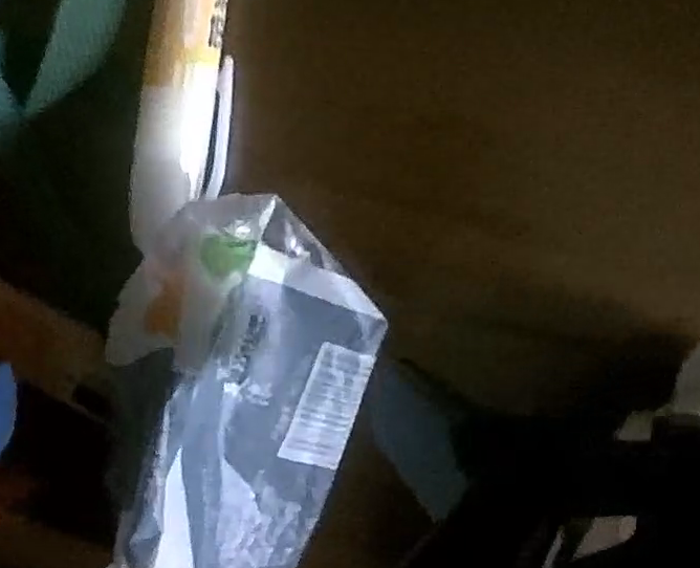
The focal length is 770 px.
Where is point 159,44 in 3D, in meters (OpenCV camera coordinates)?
(-0.046, -0.058, 0.180)

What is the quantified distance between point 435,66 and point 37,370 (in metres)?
0.136

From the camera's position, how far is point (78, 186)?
196 millimetres

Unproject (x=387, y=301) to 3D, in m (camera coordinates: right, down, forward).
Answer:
(0.010, 0.005, 0.210)

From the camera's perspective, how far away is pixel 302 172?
20.5 centimetres

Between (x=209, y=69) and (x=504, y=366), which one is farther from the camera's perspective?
(x=504, y=366)

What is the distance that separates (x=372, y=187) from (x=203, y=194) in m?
0.044

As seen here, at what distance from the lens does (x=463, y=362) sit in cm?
21.2

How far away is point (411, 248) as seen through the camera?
20.6cm

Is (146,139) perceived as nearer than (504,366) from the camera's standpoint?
Yes

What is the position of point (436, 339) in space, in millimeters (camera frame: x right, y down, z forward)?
(24, 15, 211)

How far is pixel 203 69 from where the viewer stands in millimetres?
183

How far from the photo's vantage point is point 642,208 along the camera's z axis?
19.8cm

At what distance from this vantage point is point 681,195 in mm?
196

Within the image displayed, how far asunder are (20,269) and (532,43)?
16.0cm

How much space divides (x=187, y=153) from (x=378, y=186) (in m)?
0.051

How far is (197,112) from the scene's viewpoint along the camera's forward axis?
18.4 centimetres

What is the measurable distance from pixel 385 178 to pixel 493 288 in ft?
0.134

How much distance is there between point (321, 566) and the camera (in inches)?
9.18
